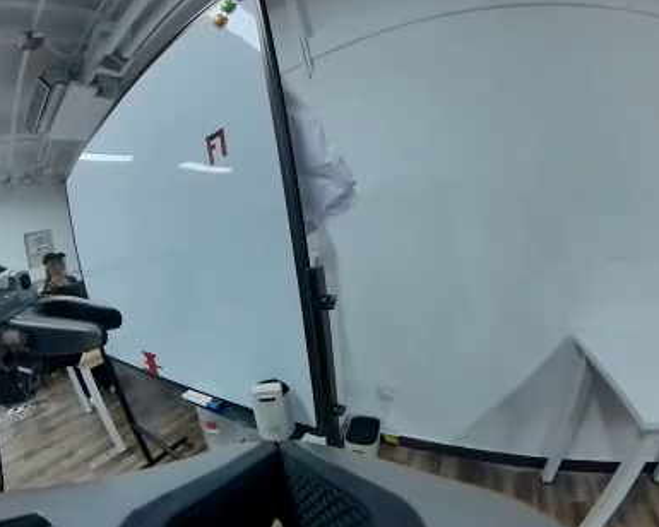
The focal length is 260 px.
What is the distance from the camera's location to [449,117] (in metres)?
1.07

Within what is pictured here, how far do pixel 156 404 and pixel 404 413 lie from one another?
6.959ft

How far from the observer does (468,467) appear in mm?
1086

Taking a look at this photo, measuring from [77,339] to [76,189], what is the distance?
114.6 centimetres

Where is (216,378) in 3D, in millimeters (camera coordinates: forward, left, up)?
(550, 275, -281)

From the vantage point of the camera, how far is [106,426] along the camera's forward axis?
1.11 metres

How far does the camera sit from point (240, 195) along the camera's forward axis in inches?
17.52

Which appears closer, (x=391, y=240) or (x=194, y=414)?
(x=391, y=240)

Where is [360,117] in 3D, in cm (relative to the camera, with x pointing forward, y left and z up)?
(122.1, -16.2, 69.8)

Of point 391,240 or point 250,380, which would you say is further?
point 391,240

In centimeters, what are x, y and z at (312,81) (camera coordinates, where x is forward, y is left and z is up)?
(128.8, 5.4, 96.6)

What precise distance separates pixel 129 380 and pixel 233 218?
121.80 inches

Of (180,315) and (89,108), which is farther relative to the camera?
(89,108)

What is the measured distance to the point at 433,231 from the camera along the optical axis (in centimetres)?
115.7

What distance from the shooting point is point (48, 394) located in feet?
5.79

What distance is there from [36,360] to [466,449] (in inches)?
67.68

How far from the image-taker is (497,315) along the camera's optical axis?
3.522ft

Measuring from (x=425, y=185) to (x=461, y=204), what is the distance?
171 mm

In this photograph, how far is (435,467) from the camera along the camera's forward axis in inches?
44.06

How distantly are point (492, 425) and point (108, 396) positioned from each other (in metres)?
3.31

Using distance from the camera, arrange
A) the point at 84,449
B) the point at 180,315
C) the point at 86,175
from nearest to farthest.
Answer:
the point at 180,315
the point at 86,175
the point at 84,449

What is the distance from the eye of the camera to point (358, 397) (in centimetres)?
140.1

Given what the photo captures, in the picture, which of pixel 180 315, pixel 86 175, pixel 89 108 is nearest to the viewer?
pixel 180 315
